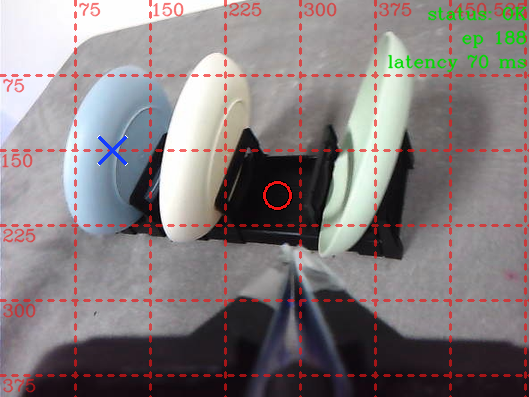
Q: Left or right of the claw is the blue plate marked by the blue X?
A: Left
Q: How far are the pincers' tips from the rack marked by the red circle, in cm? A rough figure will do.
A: 35 centimeters
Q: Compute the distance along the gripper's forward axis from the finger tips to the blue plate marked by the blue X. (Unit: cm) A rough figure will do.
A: 28 centimeters
